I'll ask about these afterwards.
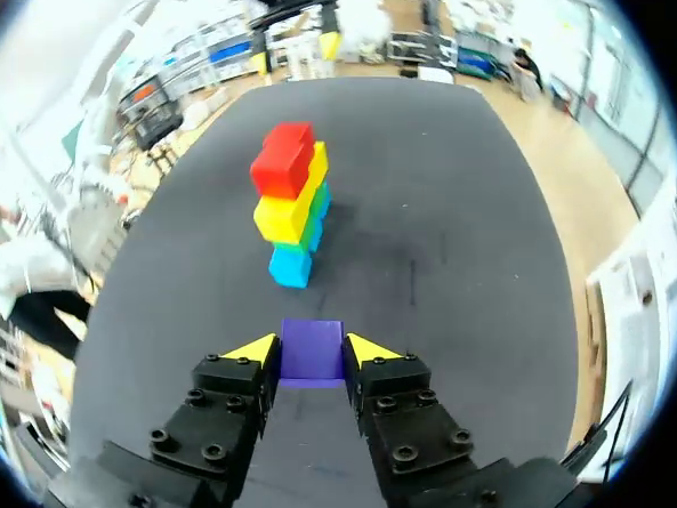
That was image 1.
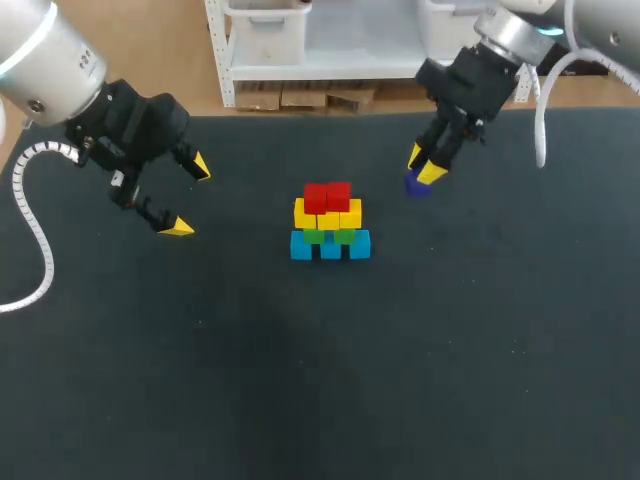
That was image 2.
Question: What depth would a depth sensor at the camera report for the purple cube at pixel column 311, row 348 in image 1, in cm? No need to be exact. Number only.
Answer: 10

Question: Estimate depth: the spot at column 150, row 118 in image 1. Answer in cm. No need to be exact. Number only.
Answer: 114

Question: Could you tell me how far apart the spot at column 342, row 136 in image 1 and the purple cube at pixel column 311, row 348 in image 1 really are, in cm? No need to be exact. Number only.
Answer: 35

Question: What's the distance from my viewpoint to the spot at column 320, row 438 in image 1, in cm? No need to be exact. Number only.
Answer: 16

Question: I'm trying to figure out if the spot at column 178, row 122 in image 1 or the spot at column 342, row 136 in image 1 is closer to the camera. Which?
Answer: spot at column 342, row 136 in image 1

